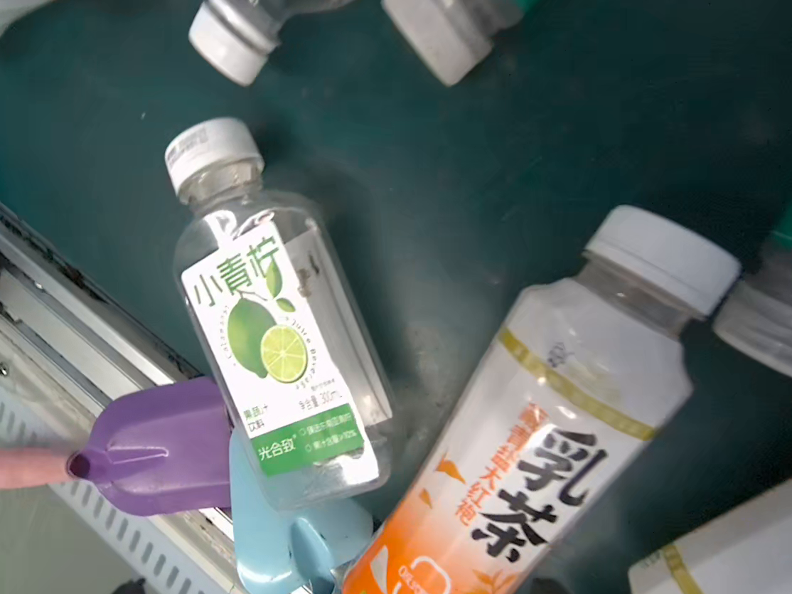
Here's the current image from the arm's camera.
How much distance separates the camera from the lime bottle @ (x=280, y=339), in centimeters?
about 20.3 cm

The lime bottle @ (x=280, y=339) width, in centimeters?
about 7.0 cm

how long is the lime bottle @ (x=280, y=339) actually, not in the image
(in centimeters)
about 15.9 cm

